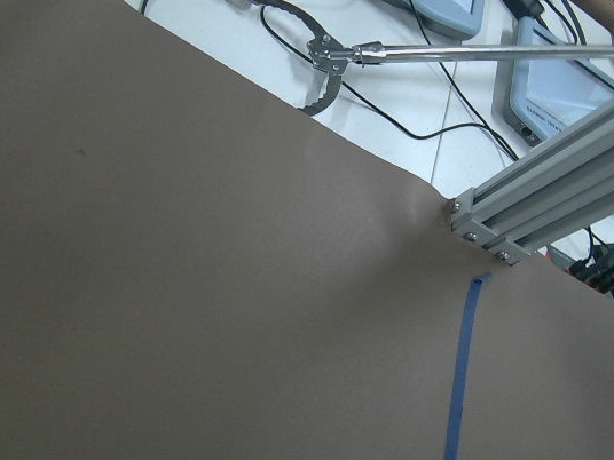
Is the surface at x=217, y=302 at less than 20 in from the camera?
yes
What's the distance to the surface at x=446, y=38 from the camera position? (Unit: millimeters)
701 mm or so.
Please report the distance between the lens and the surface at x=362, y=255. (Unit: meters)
0.366 m.
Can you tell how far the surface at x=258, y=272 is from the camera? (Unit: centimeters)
The surface at x=258, y=272 sits about 32.6 cm away.
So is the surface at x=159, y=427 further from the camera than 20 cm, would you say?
yes
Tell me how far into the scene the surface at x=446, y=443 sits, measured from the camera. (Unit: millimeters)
The camera is 335 mm from the surface at x=446, y=443.
